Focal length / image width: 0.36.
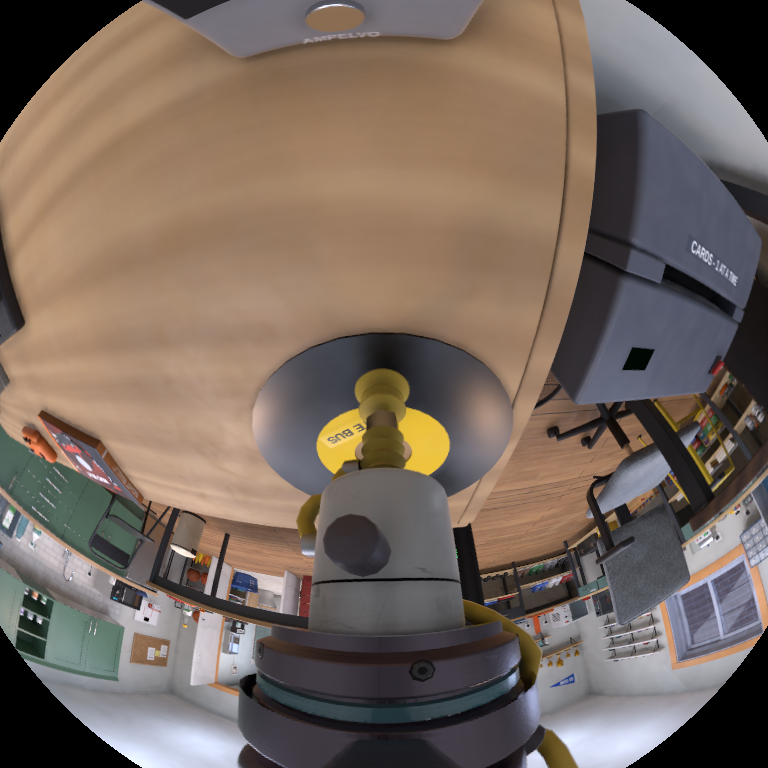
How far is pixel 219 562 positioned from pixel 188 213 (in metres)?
2.764

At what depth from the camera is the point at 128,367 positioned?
13.0 centimetres

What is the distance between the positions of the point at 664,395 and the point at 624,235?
215 millimetres

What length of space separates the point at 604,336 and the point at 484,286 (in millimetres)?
134

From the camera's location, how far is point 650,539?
24.20 inches

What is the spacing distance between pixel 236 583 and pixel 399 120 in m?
5.235

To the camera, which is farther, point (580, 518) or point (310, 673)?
point (580, 518)

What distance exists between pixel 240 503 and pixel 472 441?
0.233 meters

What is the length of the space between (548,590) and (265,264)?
4888 millimetres

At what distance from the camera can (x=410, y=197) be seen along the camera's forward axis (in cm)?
8.7

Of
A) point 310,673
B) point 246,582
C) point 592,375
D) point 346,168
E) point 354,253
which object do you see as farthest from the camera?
point 246,582

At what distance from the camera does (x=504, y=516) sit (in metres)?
1.732

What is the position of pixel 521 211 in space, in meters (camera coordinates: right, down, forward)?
(0.057, -0.071, 0.087)

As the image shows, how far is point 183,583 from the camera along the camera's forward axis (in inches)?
105.34

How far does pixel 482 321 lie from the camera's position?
120 millimetres

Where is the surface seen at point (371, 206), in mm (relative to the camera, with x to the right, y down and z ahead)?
(-5, -67, 89)

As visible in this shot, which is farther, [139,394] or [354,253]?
[139,394]

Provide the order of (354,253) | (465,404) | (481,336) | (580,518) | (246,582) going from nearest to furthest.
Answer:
1. (354,253)
2. (481,336)
3. (465,404)
4. (580,518)
5. (246,582)

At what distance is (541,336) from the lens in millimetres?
125

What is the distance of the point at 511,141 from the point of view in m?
0.068

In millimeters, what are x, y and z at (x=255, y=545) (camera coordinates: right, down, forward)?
(-1274, 1602, 2178)

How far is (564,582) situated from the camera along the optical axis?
261.1 cm

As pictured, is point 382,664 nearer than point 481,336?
Yes
